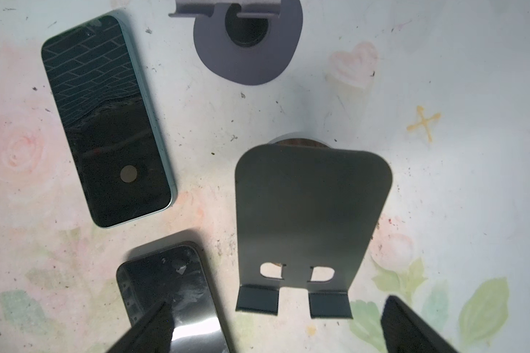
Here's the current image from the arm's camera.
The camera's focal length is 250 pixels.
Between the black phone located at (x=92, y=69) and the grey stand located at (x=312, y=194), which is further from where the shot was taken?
The black phone
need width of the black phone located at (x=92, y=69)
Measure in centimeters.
~7.3 centimeters
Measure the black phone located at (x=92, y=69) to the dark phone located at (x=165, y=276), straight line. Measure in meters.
~0.162 meters
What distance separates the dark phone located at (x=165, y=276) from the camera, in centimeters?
~19.1 centimeters
